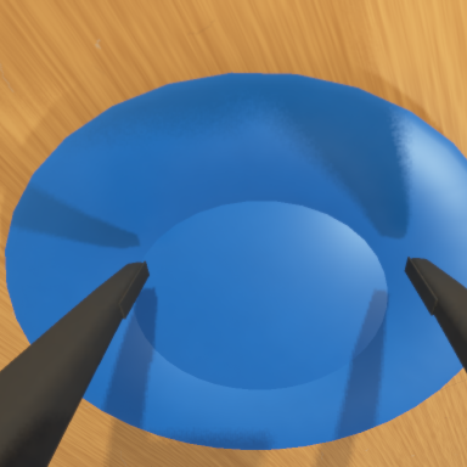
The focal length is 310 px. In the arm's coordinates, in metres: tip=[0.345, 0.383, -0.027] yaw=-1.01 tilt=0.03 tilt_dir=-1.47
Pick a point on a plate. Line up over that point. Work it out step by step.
Plate: pixel (257, 255)
Spot straight below the gripper: (274, 244)
Error right in the image ≈ -0.008 m
Error up in the image ≈ -0.005 m
Image right, in the arm's axes = (cos(yaw), sin(yaw)) = (cos(-1.01), sin(-1.01)) = (0.532, -0.847)
Image up, in the arm's axes = (-sin(yaw), cos(yaw)) = (0.847, 0.532)
Move = error right * image right + error up * image up = -0.008 * (0.532, -0.847) + (-0.005) * (0.847, 0.532) = (-0.008, 0.004) m
Target = tip + move = (0.345, 0.383) + (-0.008, 0.004) = (0.337, 0.387) m
Length of the move = sqrt((-0.008)^2 + 0.004^2) = 0.009 m
Lined up to begin with (within 0.02 m)? 0.009 < 0.02, so yes
